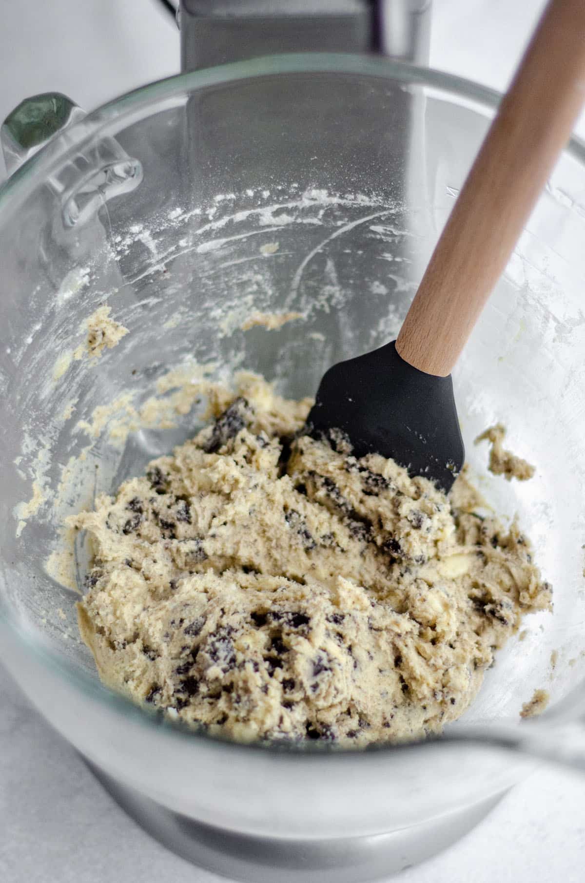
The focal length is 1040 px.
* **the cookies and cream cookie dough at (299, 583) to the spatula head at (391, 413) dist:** 2.9 in.
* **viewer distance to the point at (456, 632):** 14.9 in.
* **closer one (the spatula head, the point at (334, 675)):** The point at (334, 675).
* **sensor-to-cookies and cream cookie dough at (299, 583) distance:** 15.5 in.
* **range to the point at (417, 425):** 15.7 in.
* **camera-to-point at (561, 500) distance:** 16.5 in.
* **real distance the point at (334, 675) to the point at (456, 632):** 2.3 in.
